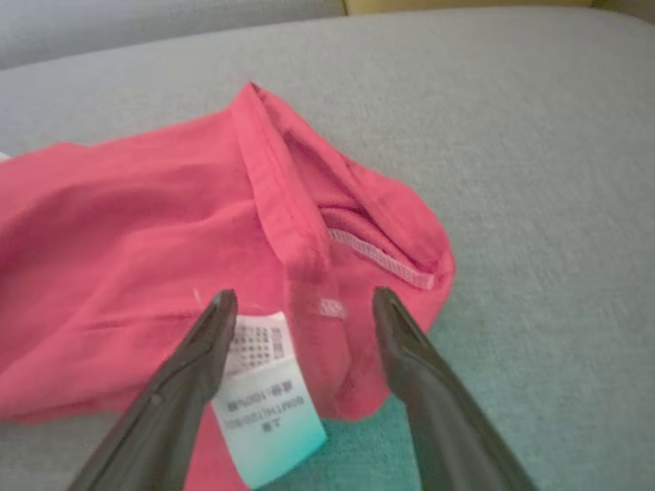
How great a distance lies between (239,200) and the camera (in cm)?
15.0

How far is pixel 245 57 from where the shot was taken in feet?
0.899

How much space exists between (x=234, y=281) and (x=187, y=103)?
0.547 feet

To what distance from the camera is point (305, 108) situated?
228mm

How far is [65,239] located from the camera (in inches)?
4.98

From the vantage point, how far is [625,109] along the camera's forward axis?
237mm

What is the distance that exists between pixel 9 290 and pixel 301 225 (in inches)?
4.64

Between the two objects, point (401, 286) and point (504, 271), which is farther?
point (504, 271)

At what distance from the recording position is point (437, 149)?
208 mm

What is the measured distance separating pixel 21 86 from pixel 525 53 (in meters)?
0.414

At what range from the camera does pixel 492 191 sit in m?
0.190

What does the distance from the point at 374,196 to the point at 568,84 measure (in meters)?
0.197

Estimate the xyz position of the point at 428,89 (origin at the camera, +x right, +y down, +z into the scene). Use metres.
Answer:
(0.068, -0.106, 0.242)

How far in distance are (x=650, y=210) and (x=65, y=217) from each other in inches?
11.12

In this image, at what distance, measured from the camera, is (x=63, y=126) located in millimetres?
224

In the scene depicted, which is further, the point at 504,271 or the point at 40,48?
the point at 40,48

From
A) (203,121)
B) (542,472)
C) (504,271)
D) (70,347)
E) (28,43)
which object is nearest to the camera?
(70,347)

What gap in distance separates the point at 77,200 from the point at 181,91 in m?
0.151

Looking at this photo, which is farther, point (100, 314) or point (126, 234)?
point (126, 234)

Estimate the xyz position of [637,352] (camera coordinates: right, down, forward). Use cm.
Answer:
(13.3, 4.6, 14.6)

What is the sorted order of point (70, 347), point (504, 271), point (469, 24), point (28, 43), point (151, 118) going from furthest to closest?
point (28, 43) > point (469, 24) > point (151, 118) > point (504, 271) > point (70, 347)

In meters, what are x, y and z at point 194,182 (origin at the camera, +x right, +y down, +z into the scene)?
(-0.060, -0.028, 0.149)

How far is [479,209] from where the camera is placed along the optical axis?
183 millimetres
